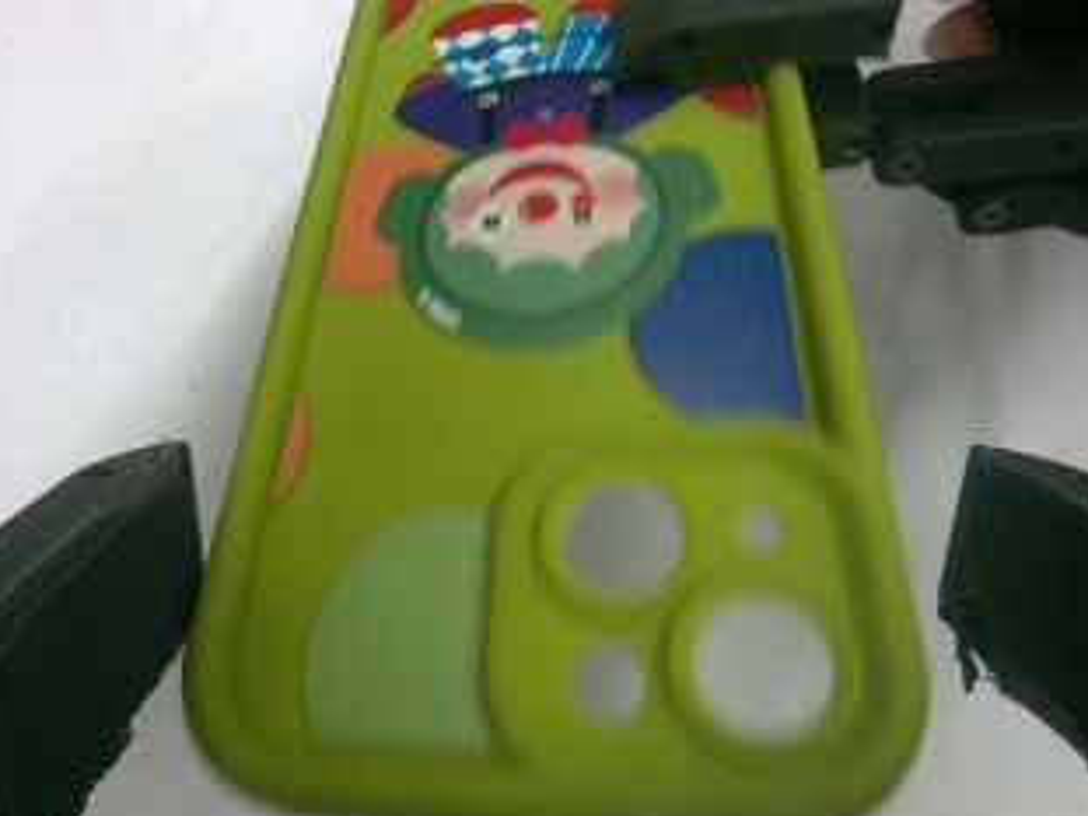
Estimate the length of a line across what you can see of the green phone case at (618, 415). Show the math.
Actual size: about 8.1 cm
Opposite edges: (253, 400), (876, 426)
Size in the image = sqrt((876 - 253)^2 + (426 - 400)^2) = 624 px
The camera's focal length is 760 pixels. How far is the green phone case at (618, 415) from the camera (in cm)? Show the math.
Distance = focal length * actual size / size in the image = 760 * 8.1 / 624 = 9.9 cm
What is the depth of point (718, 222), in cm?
11.3
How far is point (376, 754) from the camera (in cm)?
8.6
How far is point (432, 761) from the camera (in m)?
0.085
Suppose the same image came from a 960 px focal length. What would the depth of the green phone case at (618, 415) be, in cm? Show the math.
Distance = focal length * actual size / size in the image = 960 * 8.1 / 624 = 12.5 cm
